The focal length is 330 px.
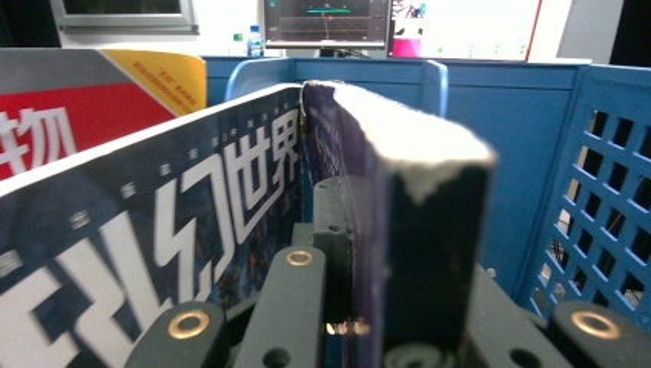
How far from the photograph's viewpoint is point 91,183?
65 millimetres

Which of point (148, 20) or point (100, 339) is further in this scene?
point (148, 20)

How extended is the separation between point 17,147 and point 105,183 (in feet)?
0.318

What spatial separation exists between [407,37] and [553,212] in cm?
152.4

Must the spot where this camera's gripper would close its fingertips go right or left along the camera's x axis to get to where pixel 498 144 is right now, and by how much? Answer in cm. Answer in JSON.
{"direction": "right", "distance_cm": 9.6}

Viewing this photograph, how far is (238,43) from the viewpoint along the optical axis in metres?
1.352

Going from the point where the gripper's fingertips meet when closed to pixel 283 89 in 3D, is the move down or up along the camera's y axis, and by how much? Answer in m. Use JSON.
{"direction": "up", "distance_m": 0.052}

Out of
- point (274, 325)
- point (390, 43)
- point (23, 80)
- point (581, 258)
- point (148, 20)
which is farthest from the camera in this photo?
point (390, 43)

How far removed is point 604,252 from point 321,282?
0.156 meters

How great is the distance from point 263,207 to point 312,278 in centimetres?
9.1

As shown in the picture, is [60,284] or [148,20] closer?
[60,284]

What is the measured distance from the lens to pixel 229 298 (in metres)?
0.124

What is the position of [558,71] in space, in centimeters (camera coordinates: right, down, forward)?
(12.8, -6.2, 18.1)

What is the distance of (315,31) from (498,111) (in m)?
1.582

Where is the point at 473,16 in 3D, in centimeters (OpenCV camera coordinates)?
(64.9, -72.9, 143.9)

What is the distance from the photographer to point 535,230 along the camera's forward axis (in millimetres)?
212

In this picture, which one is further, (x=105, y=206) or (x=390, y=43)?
(x=390, y=43)

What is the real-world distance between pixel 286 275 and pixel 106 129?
13.9cm

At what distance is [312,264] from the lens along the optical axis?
70mm

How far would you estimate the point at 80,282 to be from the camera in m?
0.063

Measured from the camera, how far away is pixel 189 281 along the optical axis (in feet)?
0.328

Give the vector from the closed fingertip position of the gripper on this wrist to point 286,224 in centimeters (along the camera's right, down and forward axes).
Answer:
(-3.0, 1.6, 7.4)

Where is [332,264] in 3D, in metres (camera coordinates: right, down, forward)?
(0.002, 0.020, 0.082)

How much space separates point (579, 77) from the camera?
0.178m

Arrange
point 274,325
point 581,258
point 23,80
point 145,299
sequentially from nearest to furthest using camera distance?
1. point 274,325
2. point 145,299
3. point 23,80
4. point 581,258

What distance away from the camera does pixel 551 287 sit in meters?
0.190

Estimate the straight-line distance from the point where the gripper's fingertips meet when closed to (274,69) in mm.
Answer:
100
